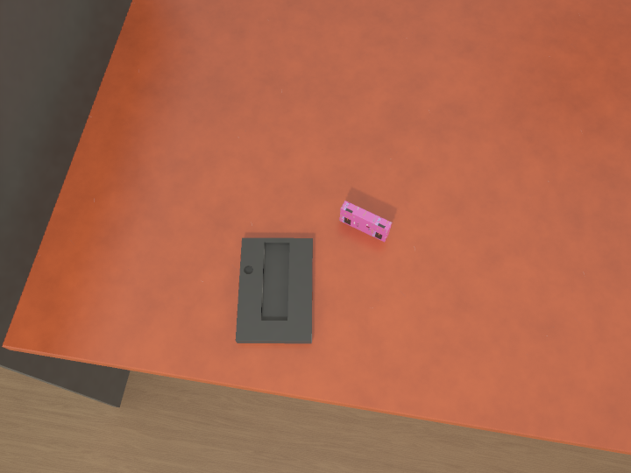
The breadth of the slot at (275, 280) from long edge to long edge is 0.04 meters.
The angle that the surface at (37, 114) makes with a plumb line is 0°.
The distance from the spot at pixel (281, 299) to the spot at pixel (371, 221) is 0.19 meters.
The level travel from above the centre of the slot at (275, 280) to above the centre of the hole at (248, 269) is 0.05 meters.
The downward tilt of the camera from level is 67°.
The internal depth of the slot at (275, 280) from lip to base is 0.01 meters.
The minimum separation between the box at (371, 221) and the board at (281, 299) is 0.06 meters.
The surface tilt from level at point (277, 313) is 0°.
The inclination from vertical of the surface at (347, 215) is 1°.
